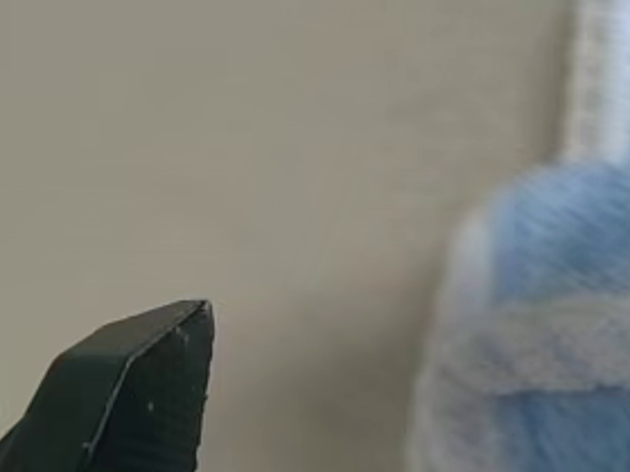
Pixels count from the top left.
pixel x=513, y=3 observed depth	0.202 m
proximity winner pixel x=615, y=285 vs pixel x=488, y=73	Pixel x=615, y=285
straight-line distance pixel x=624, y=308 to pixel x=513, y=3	0.121 m
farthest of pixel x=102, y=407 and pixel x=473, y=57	Pixel x=473, y=57
